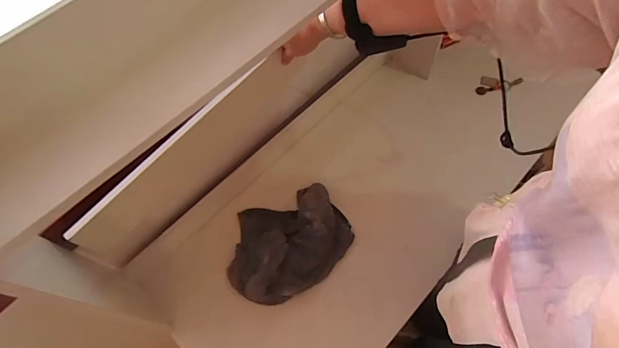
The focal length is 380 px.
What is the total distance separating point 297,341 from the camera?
0.651 metres

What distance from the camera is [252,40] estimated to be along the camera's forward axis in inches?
19.34

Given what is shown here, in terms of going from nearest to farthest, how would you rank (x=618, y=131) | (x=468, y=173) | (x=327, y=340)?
(x=618, y=131) < (x=327, y=340) < (x=468, y=173)

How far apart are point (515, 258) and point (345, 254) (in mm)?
400

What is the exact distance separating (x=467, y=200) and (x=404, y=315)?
10.17 inches

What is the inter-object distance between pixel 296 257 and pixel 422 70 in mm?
527

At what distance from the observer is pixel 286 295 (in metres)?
0.654

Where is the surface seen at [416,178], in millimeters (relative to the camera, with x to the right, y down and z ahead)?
(220, 9, 791)

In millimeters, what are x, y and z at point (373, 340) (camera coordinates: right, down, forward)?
(108, 277, 639)

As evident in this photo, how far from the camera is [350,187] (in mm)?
775

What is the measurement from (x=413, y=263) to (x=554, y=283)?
0.423 meters

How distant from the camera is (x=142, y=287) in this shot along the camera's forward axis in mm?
658

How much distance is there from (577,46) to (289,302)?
0.551m

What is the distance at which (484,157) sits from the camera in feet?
2.600

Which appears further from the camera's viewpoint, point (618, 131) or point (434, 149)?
point (434, 149)

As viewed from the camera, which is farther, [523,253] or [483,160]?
[483,160]

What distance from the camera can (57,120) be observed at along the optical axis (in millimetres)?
387

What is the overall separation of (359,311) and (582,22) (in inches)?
20.59

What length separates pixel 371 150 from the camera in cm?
82.4

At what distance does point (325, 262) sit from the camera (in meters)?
0.674

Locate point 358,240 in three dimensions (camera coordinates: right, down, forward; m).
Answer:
(0.090, 0.123, 0.705)

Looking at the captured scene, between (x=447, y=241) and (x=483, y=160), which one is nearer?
(x=447, y=241)

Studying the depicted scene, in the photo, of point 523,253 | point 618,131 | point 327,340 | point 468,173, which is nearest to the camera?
point 618,131
